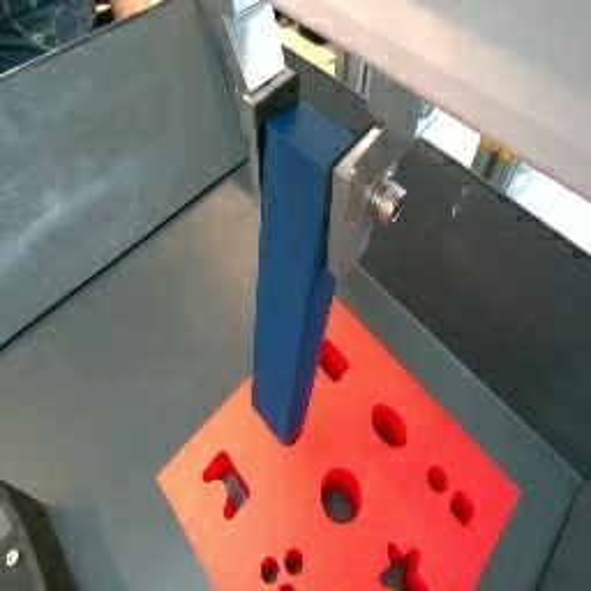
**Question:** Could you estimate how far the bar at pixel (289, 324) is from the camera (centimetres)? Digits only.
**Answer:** 16.4

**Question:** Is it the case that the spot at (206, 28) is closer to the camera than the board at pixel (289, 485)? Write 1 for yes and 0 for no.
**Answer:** 0

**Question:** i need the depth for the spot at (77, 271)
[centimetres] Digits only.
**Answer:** 47.6

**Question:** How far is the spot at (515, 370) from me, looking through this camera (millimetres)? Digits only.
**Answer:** 382

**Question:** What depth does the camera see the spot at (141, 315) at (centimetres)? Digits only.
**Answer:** 45.8

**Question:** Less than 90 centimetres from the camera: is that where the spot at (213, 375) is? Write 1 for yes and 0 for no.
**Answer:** 1

